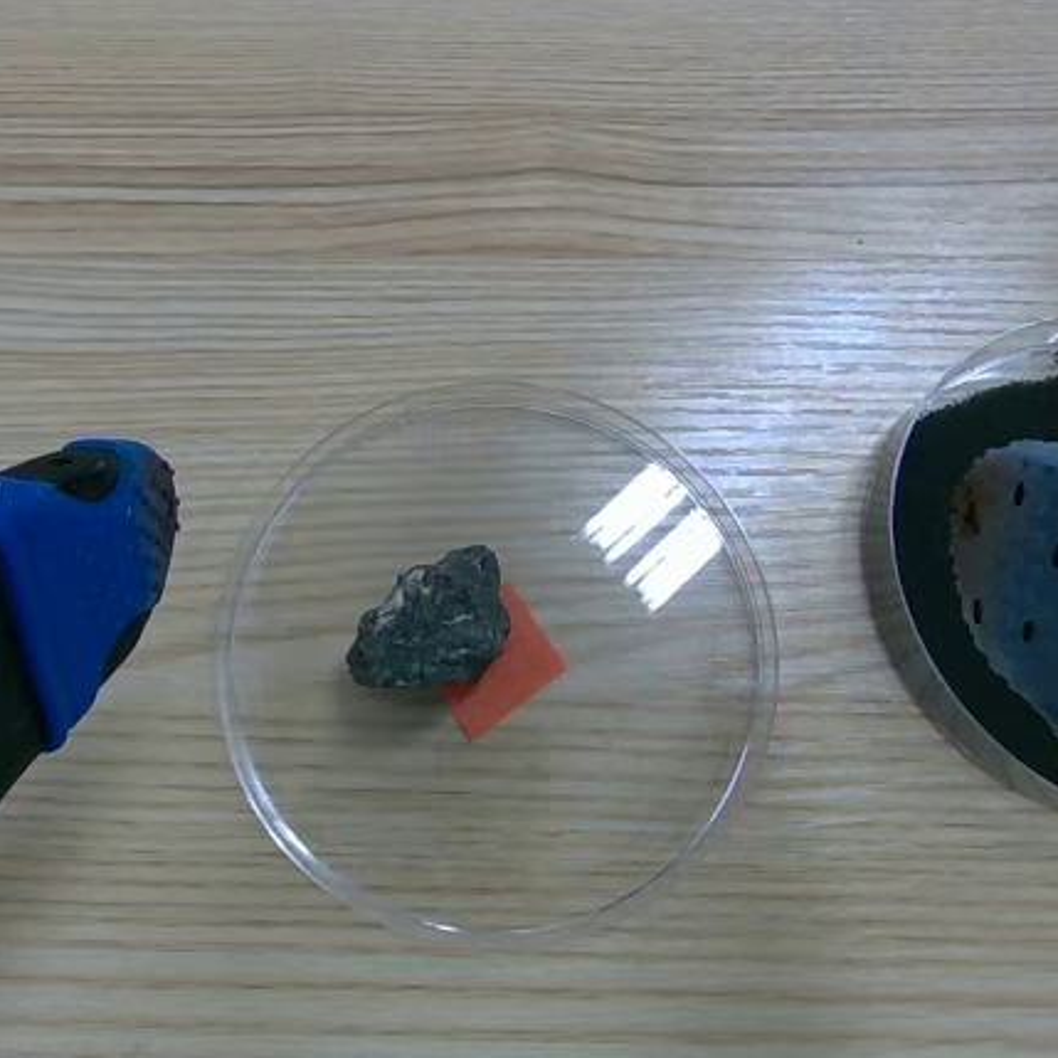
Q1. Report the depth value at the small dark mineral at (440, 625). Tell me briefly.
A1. That's 15.3 cm.

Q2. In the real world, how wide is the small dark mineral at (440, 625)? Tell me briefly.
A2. Something like 2.5 cm.

